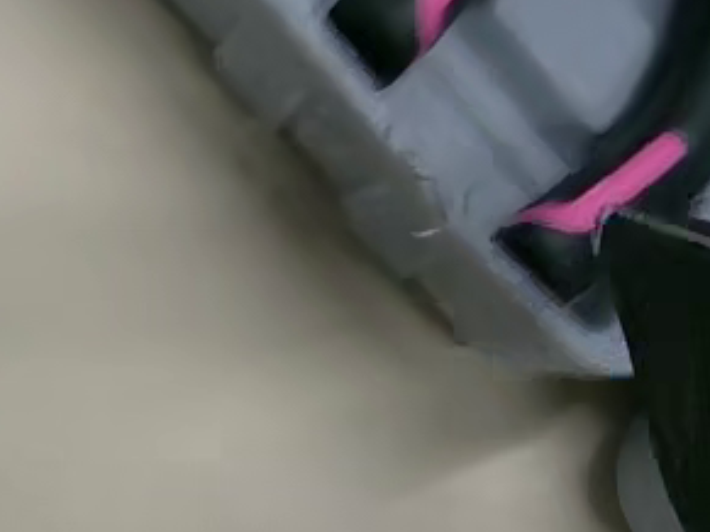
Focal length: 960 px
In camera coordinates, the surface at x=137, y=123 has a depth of 121 millimeters.
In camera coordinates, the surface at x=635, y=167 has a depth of 131 millimeters.
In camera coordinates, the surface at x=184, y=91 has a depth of 126 millimeters.
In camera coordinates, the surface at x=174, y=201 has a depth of 120 millimeters.
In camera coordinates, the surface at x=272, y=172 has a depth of 129 millimeters.
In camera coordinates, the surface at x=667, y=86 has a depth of 146 millimeters.
